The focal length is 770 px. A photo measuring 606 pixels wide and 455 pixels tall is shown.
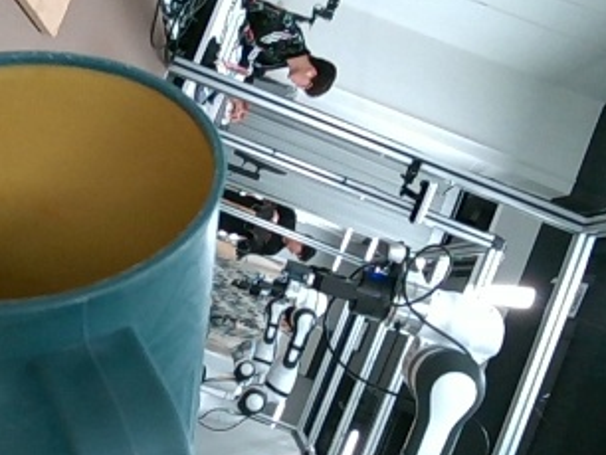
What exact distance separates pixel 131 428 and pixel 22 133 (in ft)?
0.263

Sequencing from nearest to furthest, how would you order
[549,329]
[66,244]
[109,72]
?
[109,72] < [66,244] < [549,329]

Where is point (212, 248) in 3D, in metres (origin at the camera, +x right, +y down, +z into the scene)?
(-0.017, 0.004, 0.142)

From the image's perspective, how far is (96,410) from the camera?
11.7 centimetres

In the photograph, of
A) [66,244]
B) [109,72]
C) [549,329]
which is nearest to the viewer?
[109,72]

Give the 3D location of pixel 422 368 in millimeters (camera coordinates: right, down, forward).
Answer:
(171, 206, 1147)

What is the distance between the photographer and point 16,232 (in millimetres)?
179

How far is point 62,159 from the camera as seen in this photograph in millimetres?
172

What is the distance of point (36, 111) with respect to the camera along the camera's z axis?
0.166 metres

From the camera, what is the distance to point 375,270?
1.218m

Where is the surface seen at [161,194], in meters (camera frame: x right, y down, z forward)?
(-0.032, -0.007, 0.168)

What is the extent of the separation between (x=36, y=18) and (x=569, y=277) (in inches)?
58.82

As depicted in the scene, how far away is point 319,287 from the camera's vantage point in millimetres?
1149

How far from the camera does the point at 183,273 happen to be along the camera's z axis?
0.131 meters

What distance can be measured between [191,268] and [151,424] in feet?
0.091

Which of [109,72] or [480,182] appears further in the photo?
[480,182]

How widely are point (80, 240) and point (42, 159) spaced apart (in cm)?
2.2

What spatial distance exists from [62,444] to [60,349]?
0.020m

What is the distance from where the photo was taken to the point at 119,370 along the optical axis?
12.1 cm

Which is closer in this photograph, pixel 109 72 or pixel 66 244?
pixel 109 72

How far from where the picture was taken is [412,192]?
196.3cm

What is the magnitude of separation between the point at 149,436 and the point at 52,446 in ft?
0.062
